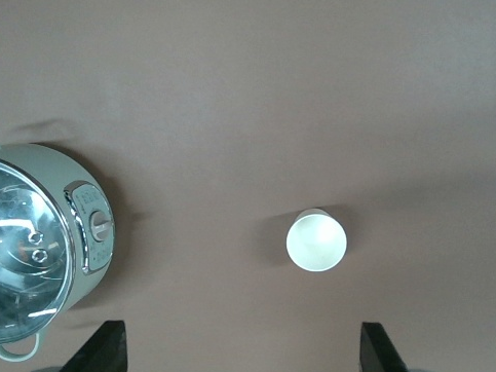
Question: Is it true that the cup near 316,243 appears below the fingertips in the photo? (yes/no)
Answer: No

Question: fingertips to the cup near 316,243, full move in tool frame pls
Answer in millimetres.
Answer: 73 right, 34 down and 355 forward

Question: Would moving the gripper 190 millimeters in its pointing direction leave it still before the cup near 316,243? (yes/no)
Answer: Yes

